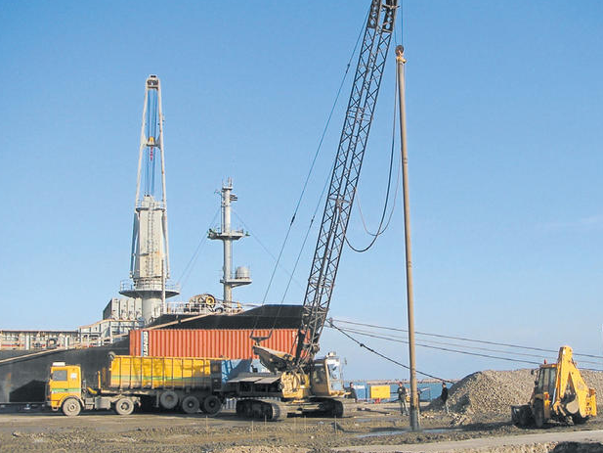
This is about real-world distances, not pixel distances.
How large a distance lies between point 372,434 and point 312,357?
527 inches

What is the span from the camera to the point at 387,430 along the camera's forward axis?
26741mm

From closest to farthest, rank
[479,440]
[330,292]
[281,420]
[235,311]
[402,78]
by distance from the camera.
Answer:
[479,440] < [402,78] < [281,420] < [330,292] < [235,311]

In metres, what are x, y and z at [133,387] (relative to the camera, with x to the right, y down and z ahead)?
(-8.77, 8.41, 37.67)

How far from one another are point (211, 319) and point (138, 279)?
13173mm

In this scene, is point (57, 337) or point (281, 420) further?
point (57, 337)

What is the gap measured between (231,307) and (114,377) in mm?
20719

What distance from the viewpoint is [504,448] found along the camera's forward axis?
60.8 feet

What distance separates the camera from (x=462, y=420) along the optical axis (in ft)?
95.8

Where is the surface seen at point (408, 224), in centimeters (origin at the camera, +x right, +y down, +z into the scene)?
(360, -6, 2441)

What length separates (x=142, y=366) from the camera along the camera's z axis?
124 feet

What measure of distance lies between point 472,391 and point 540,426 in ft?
37.1

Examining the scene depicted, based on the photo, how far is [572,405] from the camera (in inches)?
932

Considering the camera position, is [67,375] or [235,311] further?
[235,311]

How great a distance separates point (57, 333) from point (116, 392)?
18.8m

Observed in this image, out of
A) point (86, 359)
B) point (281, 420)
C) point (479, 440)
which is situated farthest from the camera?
point (86, 359)

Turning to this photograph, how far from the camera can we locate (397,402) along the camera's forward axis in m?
46.0

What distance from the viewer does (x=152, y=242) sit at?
201ft

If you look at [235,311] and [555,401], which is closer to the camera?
[555,401]

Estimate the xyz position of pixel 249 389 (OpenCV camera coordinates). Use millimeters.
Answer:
(-2528, 7964, 35238)

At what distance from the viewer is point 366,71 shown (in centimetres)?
3970

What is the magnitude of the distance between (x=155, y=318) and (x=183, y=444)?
32577mm

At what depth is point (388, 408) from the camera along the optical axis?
132 feet
